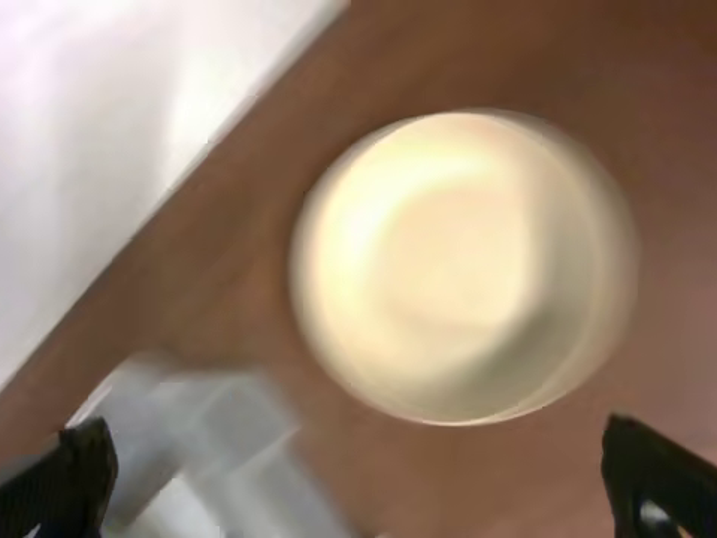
**Question:** Looking at the beige bowl, how wide is it (m)?
**Answer:** 0.246 m

**Question:** Give the depth of the beige bowl relative to the camera. Use m.
**Answer:** 0.353 m

